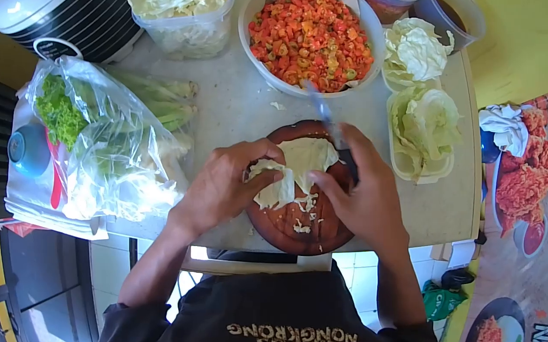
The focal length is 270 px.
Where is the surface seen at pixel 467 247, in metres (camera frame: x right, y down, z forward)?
(1.113, 0.465, 1.180)

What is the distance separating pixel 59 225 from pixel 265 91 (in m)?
0.41

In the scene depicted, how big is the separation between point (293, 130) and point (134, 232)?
0.29 meters

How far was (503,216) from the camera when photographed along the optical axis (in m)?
1.07

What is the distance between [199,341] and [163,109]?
281 millimetres

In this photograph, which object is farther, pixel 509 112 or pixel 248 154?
pixel 509 112

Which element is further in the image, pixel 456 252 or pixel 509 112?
pixel 456 252

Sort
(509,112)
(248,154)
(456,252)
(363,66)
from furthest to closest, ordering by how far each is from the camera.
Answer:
(456,252), (509,112), (363,66), (248,154)

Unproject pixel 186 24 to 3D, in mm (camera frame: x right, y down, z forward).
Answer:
(-107, -179, 277)

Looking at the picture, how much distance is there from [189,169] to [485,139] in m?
1.45

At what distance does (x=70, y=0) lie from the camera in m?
0.18

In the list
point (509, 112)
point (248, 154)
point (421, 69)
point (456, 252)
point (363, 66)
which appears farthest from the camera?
point (456, 252)

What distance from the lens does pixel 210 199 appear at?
10.90 inches

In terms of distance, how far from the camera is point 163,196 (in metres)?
0.32

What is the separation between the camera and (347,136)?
30.3 cm

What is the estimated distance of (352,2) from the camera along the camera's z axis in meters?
0.35

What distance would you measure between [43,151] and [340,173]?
0.50 meters

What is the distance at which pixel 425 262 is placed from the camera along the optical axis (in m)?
1.36

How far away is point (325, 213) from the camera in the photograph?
1.168 ft

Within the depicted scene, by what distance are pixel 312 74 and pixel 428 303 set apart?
60.14 inches

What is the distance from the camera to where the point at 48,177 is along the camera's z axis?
339 millimetres

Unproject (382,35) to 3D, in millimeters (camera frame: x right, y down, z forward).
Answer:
(171, -207, 347)

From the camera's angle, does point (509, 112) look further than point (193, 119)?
Yes
